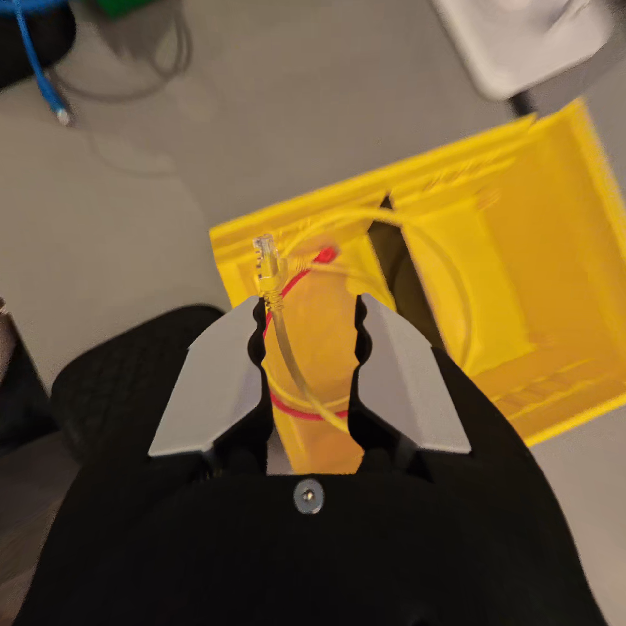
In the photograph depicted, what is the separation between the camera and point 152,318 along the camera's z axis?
0.885 ft

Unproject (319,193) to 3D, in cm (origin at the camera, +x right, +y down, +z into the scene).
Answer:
(0.5, -8.2, 18.0)

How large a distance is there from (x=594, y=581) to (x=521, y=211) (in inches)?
16.03

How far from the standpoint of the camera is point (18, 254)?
0.870 feet

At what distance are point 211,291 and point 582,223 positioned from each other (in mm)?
331

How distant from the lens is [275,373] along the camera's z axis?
0.251 m

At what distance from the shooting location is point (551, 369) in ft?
0.795

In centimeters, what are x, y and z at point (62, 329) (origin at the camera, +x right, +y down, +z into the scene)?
(-25.2, 1.6, 26.4)

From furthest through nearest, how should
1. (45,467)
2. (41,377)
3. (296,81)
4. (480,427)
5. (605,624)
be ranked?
(45,467), (296,81), (41,377), (480,427), (605,624)

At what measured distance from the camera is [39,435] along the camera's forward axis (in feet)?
1.326

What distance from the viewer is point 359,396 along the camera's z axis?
7.5cm

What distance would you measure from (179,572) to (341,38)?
1.409 feet

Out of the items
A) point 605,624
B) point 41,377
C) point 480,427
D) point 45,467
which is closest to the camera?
point 605,624

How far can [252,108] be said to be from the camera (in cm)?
28.4

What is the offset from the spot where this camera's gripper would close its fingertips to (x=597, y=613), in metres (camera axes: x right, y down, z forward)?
(0.046, 0.053, -0.104)

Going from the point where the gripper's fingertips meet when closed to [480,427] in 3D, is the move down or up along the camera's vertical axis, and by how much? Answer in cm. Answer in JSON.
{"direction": "down", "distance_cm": 3.6}

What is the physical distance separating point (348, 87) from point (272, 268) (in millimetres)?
280

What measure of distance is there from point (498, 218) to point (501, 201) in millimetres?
18

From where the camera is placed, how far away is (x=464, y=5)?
29.5cm

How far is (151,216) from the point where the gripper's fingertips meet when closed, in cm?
23.1

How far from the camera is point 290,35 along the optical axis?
0.947ft

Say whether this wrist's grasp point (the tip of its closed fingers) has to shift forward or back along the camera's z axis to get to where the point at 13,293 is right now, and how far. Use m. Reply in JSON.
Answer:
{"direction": "forward", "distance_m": 0.118}

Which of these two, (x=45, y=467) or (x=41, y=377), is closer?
(x=41, y=377)

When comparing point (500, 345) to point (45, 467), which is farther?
point (45, 467)

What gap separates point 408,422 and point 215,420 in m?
0.050

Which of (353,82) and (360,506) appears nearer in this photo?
(360,506)

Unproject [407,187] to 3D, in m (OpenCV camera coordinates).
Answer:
(0.075, -0.100, 0.208)
